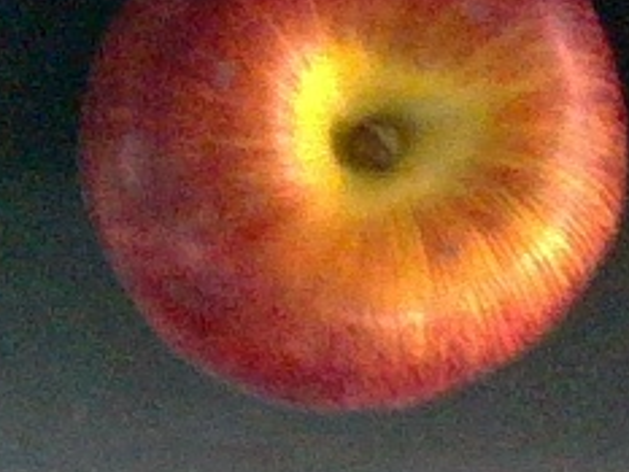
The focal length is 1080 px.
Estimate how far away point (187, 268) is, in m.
0.136
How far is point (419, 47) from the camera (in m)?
0.134
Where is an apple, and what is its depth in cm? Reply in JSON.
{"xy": [354, 122], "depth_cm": 13.5}
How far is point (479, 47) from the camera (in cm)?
13.4
